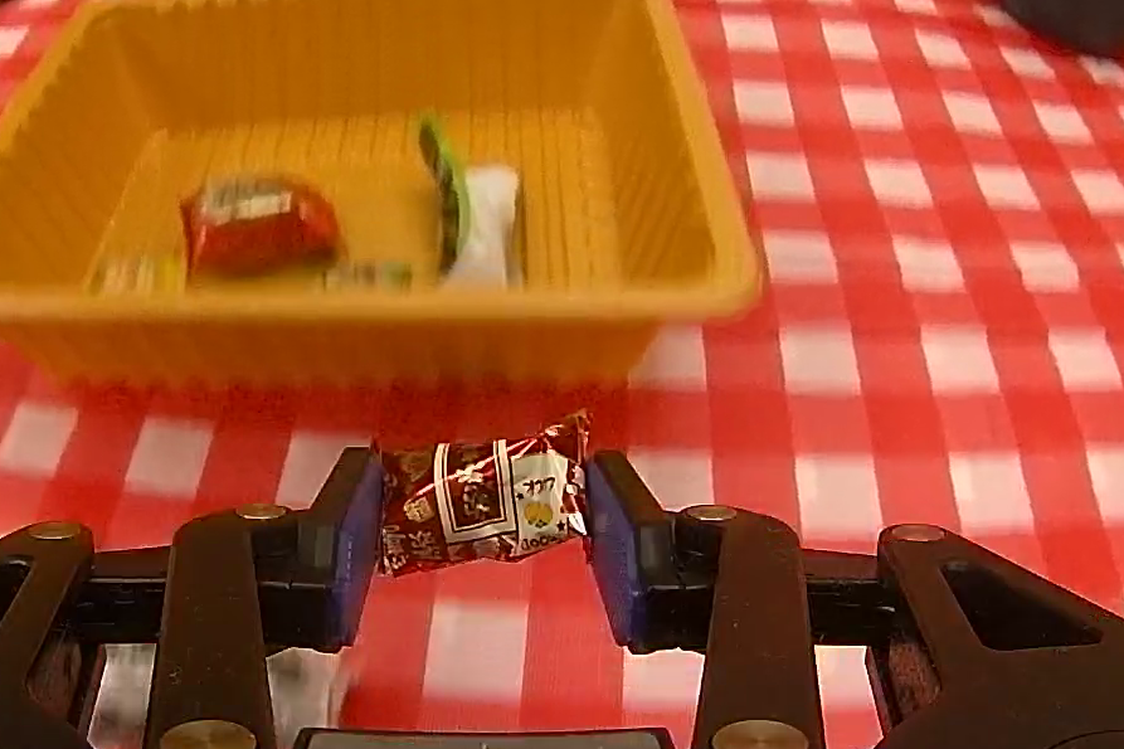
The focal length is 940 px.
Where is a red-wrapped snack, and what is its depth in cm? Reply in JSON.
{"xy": [259, 230], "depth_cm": 34.4}
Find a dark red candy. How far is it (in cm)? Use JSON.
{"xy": [486, 497], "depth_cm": 13.9}
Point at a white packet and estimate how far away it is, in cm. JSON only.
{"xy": [492, 220], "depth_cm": 36.2}
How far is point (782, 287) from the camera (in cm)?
34.5
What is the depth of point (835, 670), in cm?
23.3
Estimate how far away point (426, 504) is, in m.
0.139
